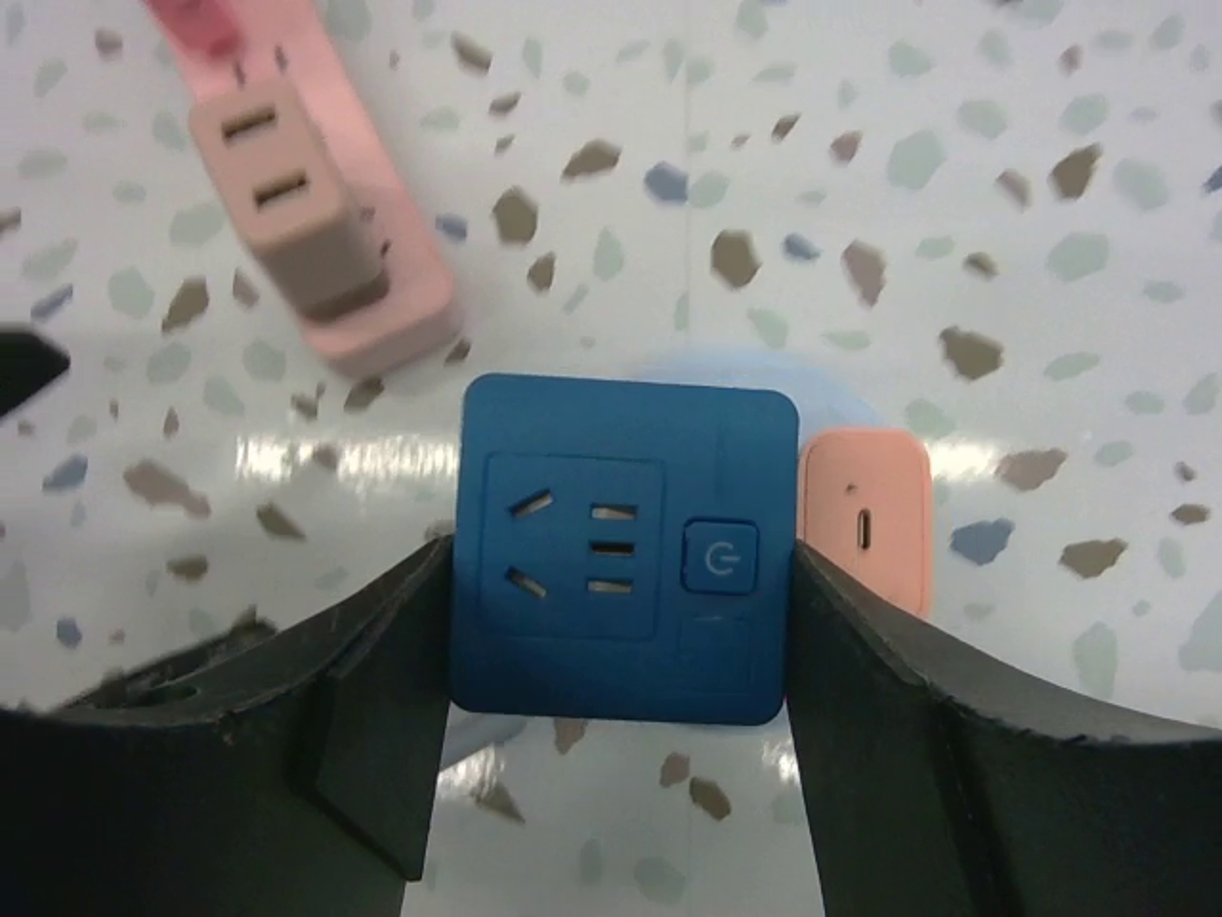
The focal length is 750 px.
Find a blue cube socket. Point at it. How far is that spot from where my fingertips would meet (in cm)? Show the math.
Where the fingertips would meet: at (619, 560), depth ≈ 14.9 cm
Blue cube socket: at (631, 507), depth ≈ 13.2 cm
Ahead = object depth − fingertip depth = 13.2 − 14.9 = -1.7 cm
Right of the fingertips ≈ 0.2 cm
Down from the fingertips ≈ -1.1 cm
Straight-line distance = √(ahead² + right² + down²) = √((-1.7)² + 0.2² + (-1.1)²) = 2.0 cm
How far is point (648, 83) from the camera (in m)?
0.245
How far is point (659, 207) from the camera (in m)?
0.239
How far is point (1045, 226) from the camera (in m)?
0.232
